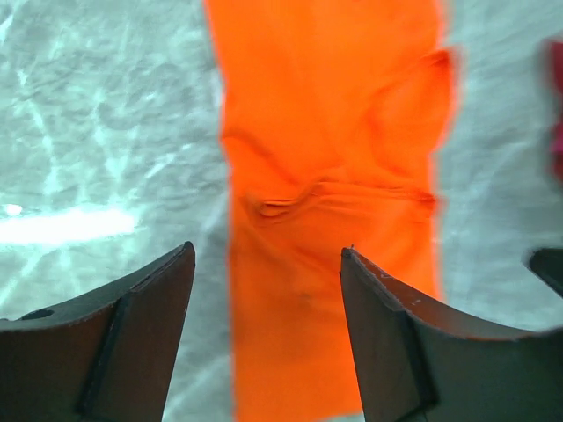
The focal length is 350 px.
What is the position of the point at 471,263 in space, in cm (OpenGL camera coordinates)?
(19.8, -5.2, -35.2)

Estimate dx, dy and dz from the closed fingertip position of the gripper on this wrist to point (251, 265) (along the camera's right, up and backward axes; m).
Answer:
(-0.016, -0.023, -0.116)

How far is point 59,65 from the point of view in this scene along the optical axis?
235mm

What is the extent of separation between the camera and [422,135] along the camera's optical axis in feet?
1.03

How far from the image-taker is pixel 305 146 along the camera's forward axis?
0.930 ft

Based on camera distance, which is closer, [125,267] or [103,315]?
[103,315]

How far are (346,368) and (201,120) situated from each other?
230mm

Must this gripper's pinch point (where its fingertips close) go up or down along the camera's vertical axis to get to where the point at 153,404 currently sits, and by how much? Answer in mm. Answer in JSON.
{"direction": "down", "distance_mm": 41}

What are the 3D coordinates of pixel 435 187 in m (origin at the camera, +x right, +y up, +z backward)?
(0.155, 0.025, -0.342)

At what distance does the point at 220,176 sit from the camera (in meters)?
0.27

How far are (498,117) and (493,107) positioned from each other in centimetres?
1.3

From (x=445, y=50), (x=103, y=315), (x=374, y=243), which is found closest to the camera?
(x=103, y=315)

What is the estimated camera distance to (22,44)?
0.750ft

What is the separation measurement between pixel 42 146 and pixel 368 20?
0.29 metres

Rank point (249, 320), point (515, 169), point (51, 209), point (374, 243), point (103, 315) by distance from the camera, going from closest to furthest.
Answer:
point (103, 315), point (51, 209), point (249, 320), point (374, 243), point (515, 169)

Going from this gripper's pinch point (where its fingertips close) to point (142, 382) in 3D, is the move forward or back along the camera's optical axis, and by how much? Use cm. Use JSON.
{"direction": "back", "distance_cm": 5.2}

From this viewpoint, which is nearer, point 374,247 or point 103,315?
point 103,315

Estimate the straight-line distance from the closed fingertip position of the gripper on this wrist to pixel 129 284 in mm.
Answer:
63

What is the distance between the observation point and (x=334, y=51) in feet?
0.98

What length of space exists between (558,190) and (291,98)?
0.35 m

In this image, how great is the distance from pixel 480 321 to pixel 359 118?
9.91 inches

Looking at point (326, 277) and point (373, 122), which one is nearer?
point (326, 277)

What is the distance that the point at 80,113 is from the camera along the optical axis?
238 mm

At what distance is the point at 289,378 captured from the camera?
270 mm

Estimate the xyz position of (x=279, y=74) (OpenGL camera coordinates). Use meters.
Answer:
(-0.001, 0.114, -0.283)

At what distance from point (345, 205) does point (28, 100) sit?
23.2 centimetres

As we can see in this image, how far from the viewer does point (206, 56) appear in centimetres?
27.1
